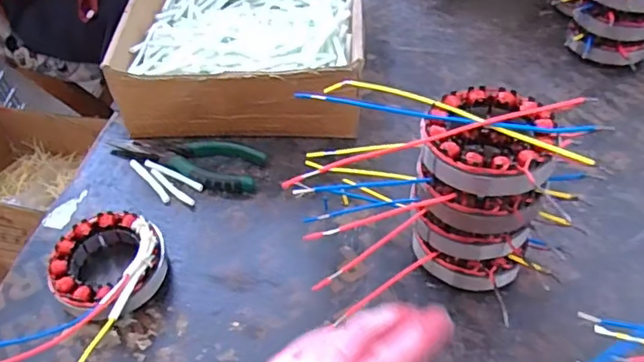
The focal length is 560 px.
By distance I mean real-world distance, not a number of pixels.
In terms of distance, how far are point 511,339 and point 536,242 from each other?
90 millimetres

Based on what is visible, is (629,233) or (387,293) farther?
(629,233)

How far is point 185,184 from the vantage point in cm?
51.0

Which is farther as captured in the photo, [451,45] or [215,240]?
[451,45]

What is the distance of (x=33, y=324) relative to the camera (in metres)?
0.417

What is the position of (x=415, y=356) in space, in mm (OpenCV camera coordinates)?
(48, 91, 294)

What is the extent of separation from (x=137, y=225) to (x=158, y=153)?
10.5cm

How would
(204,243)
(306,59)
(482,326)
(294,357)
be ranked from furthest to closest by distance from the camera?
(306,59) → (204,243) → (482,326) → (294,357)

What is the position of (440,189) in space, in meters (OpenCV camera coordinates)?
(0.080, 0.005, 0.380)

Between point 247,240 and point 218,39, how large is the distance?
0.690ft

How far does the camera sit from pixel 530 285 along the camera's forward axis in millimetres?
437

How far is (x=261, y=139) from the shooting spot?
1.808ft

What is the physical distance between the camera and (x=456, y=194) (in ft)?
1.216

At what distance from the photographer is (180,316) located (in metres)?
0.425

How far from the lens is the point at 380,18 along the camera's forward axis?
2.353ft

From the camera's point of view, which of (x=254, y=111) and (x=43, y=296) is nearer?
(x=43, y=296)

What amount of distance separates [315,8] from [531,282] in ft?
1.254

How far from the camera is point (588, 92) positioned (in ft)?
1.999

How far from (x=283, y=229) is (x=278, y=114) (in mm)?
123

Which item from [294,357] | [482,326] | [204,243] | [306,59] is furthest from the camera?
[306,59]

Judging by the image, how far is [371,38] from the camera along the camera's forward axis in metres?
0.679

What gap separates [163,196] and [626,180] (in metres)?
0.419

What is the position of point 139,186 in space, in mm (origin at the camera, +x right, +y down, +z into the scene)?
(-171, 5, 513)
